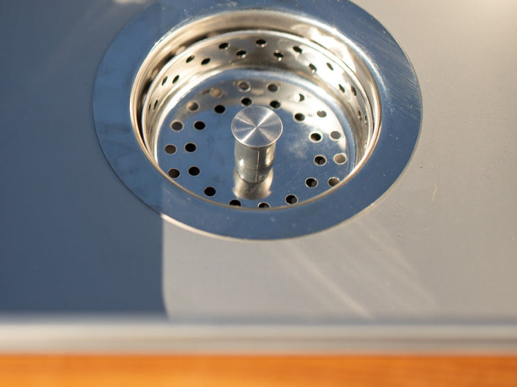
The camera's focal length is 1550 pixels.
the strainer knob at column 255, row 142 observed depth (cm): 53.0
the drain strainer basket at column 256, row 108 observed depth (cm): 54.0
the surface at column 134, row 280 observed depth (cm): 49.8
the surface at column 185, row 234 observed depth (cm): 50.2
the surface at column 32, row 228 observed depth (cm): 51.4
the surface at column 384, row 142 observed depth (cm): 51.7
